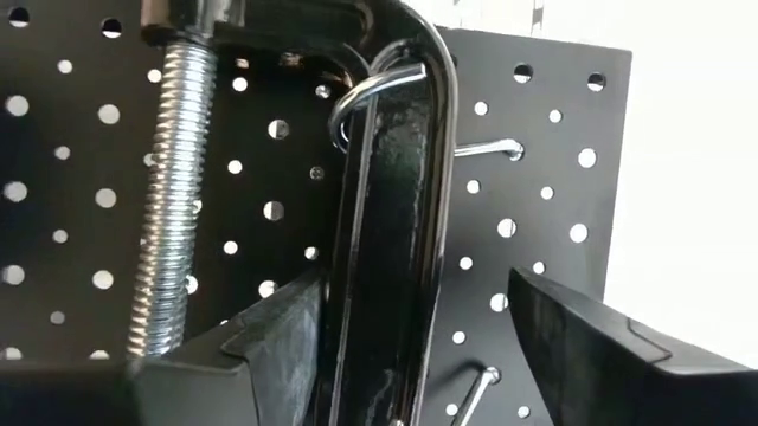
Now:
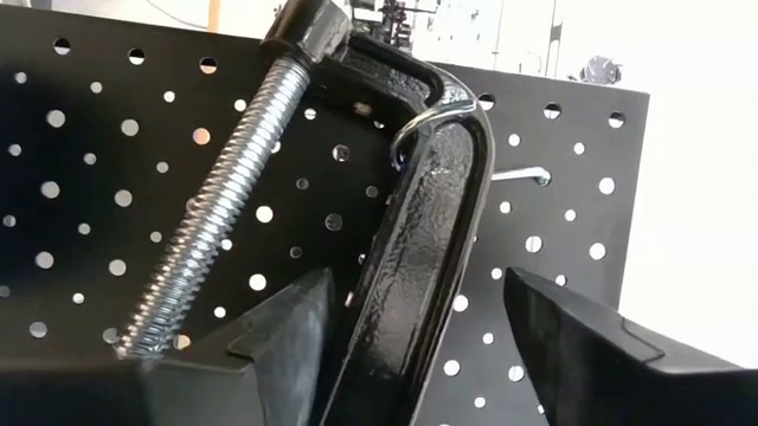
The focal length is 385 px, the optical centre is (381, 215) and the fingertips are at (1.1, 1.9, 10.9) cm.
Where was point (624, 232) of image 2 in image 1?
[608, 211]
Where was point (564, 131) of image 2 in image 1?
[537, 97]
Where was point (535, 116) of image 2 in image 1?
[504, 81]
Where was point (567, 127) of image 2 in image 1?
[541, 92]
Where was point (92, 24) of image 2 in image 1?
out of view
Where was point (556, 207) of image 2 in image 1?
[530, 185]
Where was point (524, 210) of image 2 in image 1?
[494, 189]
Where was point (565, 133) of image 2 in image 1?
[538, 99]
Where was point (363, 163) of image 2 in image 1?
[303, 140]
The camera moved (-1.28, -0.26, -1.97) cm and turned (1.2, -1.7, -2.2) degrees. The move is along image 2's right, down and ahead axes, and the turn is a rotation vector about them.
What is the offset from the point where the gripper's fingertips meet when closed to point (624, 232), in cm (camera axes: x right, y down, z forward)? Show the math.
Same point in image 1: (608, 211)
Lens distortion: small
Corrected for the turn = (608, 211) rotated by (-1.2, 1.7, 2.2) degrees = (624, 228)
Parallax in y = 228 - 232 = -4 px, too small to triangulate
Estimated depth ≈ 15.0 cm
Right of the camera = (x - centre x) · depth / focal length = (624 - 381) · 15.0 / 385 = 9.5 cm
Down from the camera = (y - centre y) · depth / focal length = (232 - 215) · 15.0 / 385 = 0.7 cm
From the fingertips = (right, down, depth) - fingertips = (9.5, 0.7, 15.0) - (1.1, 1.9, 10.9) = (8.4, -1.2, 4.1) cm
Between the fingers? no
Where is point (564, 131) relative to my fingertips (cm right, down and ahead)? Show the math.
Same point in image 1: (537, 97)
Lens distortion: small
Corrected for the turn = (537, 97) rotated by (-1.2, 1.7, 2.2) degrees = (554, 111)
Parallax in y = 111 - 131 = -20 px
Pixels from centre = 111 - 215 = -104 px
Depth = (focal length · move down - pixels from centre · move ahead) / parallax = (385 · (-0.26) - (-104) · (-1.97)) / (-20) = (-100.1 - 204.88) / (-20) = -304.98 / (-20) = 15.2 cm
Right of the camera = (x - centre x) · depth / focal length = (564 - 381) · 15.2 / 385 = 7.2 cm
Down from the camera = (y - centre y) · depth / focal length = (131 - 215) · 15.2 / 385 = -3.3 cm
From the fingertips = (right, down, depth) - fingertips = (7.2, -3.3, 15.2) - (1.1, 1.9, 10.9) = (6.1, -5.2, 4.3) cm
Between the fingers? no
